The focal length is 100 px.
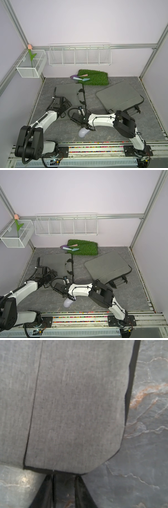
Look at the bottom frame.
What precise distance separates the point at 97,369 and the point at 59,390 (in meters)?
0.032

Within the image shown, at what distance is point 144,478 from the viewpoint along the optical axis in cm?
11.3

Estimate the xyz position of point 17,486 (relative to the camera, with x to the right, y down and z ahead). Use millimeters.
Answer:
(-61, 54, 84)

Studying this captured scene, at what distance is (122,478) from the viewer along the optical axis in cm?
10.8

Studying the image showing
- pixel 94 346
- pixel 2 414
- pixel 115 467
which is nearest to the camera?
pixel 2 414

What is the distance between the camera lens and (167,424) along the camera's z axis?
0.402 feet

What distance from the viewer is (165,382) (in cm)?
12.6

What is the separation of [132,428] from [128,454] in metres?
0.024

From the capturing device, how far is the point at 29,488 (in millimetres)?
87

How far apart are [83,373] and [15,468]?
0.320 feet

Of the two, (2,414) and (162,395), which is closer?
(2,414)

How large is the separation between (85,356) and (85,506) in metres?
0.094

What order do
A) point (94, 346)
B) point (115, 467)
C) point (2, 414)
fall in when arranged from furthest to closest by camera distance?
1. point (115, 467)
2. point (94, 346)
3. point (2, 414)

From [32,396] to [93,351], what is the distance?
0.056 meters

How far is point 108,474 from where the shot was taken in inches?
4.13

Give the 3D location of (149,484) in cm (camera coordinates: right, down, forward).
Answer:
(5.9, 5.3, 11.3)

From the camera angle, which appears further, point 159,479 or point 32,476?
point 159,479

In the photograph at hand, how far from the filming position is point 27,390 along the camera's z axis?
6.6cm

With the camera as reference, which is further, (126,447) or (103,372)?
(126,447)

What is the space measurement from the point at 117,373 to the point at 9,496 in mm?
134

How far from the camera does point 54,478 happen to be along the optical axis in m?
0.092

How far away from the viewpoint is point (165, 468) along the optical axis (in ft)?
0.388

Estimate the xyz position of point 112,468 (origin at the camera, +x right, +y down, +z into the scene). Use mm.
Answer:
(26, 40, 106)
